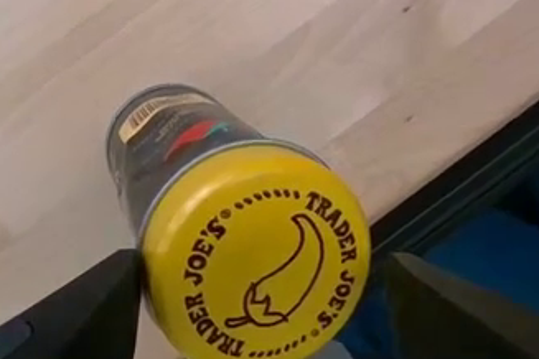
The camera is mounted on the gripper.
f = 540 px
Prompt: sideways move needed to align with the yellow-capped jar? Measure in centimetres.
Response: Left by 0.2 centimetres.

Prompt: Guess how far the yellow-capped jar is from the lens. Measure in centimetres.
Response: About 9.4 centimetres.

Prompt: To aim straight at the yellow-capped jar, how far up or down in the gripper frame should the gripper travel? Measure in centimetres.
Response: Up by 1.8 centimetres.

